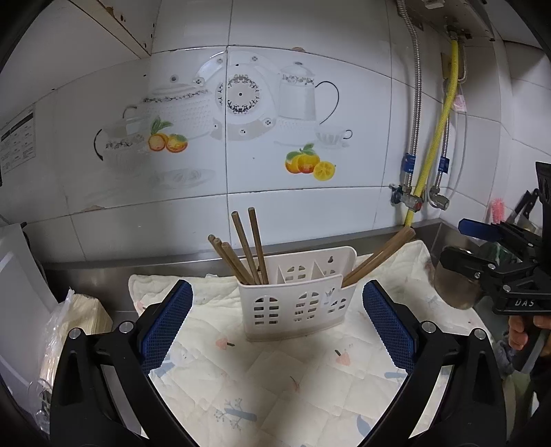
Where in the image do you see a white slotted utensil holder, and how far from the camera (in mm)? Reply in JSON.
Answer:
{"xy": [298, 297], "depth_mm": 288}

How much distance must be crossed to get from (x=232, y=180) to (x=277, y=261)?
15.0 cm

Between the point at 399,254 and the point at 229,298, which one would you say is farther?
the point at 399,254

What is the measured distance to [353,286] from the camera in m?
0.32

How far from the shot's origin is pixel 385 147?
0.39 m

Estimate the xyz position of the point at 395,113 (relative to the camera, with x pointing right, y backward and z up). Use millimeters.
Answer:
(252, -361, 232)

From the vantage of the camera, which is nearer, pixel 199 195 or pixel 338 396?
pixel 338 396

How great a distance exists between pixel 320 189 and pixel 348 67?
24.7cm

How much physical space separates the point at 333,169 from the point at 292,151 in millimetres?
90

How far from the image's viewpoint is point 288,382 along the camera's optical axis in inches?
10.02

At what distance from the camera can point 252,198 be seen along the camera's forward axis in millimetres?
362

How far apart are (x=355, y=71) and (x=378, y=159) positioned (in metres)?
0.19

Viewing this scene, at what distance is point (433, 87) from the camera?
0.35 m

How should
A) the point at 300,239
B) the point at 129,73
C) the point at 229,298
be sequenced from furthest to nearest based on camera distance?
1. the point at 300,239
2. the point at 229,298
3. the point at 129,73

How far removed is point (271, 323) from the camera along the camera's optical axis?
31.0cm

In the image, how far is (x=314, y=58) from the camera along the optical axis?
278 millimetres

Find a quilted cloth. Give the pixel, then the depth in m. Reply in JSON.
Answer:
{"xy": [276, 371], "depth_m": 0.273}

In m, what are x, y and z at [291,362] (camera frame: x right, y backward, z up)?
(0.022, -0.288, -0.228)

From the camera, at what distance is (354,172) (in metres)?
0.40
